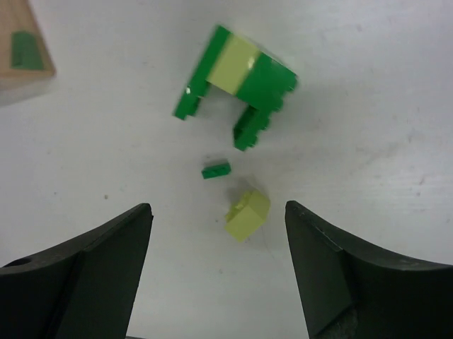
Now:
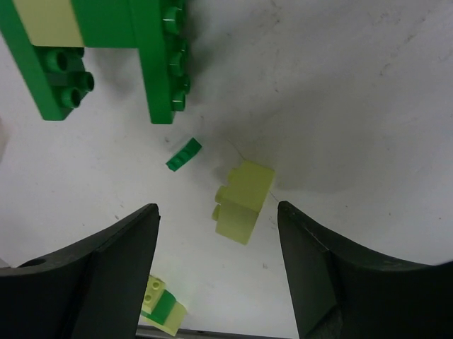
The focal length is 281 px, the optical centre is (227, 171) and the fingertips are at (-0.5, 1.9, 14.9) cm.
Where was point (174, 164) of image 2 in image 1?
[208, 174]
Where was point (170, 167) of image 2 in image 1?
[203, 175]
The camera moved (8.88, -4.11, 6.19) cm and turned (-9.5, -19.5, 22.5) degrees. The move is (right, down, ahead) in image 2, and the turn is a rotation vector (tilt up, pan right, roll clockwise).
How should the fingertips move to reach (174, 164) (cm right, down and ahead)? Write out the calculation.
In image 1: (208, 174)
Lens distortion: small
With the camera's turn undone = (208, 174) rotated by (9.5, 19.5, -22.5) degrees = (297, 115)
Disparity in x = 297 − 174 = 123 px
Pixels from centre = 297 − 227 = 70 px
Depth = (focal length × move right − pixels from centre × move ahead) ÷ disparity = (281 × 8.88 − 70 × 6.19) ÷ 123 = (2495.28 − 433.3) ÷ 123 = 2061.98 ÷ 123 = 16.8 cm
Right of the camera = (x − centre x) × depth ÷ focal length = (174 − 227) × 16.8 ÷ 281 = -3.2 cm
Down from the camera = (y − centre y) × depth ÷ focal length = (164 − 171) × 16.8 ÷ 281 = -0.4 cm
From the fingertips = (right, down, depth) − fingertips = (-3.2, -0.4, 16.8) − (-0.5, 1.9, 14.9) = (-2.7, -2.3, 1.9) cm
Between the fingers? no
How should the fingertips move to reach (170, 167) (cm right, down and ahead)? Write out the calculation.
In image 1: (203, 175)
Lens distortion: small
With the camera's turn undone = (203, 175) rotated by (9.5, 19.5, -22.5) degrees = (292, 118)
Disparity in x = 292 − 170 = 122 px
Pixels from centre = 292 − 227 = 65 px
Depth = (focal length × move right − pixels from centre × move ahead) ÷ disparity = (281 × 8.88 − 65 × 6.19) ÷ 122 = (2495.28 − 402.35) ÷ 122 = 2092.93 ÷ 122 = 17.2 cm
Right of the camera = (x − centre x) × depth ÷ focal length = (170 − 227) × 17.2 ÷ 281 = -3.5 cm
Down from the camera = (y − centre y) × depth ÷ focal length = (167 − 171) × 17.2 ÷ 281 = -0.2 cm
From the fingertips = (right, down, depth) − fingertips = (-3.5, -0.2, 17.2) − (-0.5, 1.9, 14.9) = (-3.0, -2.1, 2.3) cm
Between the fingers? no
